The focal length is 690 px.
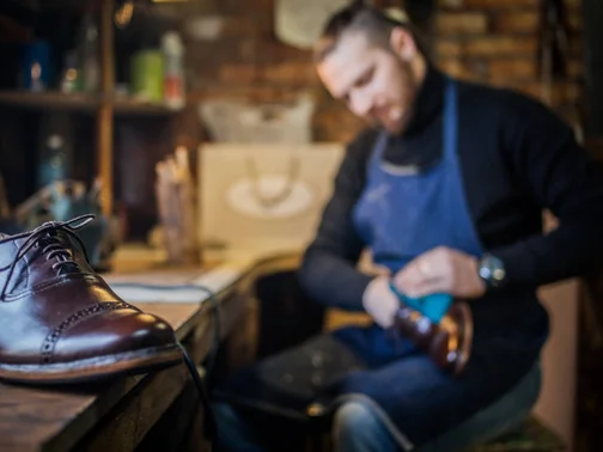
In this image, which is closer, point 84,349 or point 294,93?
point 84,349

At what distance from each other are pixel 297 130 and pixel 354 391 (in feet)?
4.81

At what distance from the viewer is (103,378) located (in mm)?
670

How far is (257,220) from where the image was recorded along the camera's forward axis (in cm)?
240

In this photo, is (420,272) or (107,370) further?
(420,272)

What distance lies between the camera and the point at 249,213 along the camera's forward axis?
7.88 ft

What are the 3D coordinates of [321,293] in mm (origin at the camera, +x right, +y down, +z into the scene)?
(46, 159, 1620)

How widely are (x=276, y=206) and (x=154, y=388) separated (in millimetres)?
1484

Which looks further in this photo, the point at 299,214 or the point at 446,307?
the point at 299,214

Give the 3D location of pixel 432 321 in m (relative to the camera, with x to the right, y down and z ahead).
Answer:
(0.25, 0.18, 1.34)

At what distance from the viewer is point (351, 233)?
176 cm

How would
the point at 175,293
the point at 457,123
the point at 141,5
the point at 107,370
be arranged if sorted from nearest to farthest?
the point at 107,370
the point at 175,293
the point at 457,123
the point at 141,5

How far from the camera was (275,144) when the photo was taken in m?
2.59

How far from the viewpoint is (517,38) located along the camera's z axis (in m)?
2.61

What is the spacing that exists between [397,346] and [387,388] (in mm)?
281

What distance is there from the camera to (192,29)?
2.77 metres

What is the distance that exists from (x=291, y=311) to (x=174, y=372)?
1.53 meters

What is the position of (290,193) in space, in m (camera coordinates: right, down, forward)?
(-0.04, -0.11, 2.41)

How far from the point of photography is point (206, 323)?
1.34m

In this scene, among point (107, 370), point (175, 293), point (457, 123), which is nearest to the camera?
point (107, 370)

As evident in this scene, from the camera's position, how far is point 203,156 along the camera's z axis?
2414 millimetres

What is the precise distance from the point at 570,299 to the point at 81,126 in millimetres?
1875

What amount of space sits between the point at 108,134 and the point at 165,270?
0.70 metres
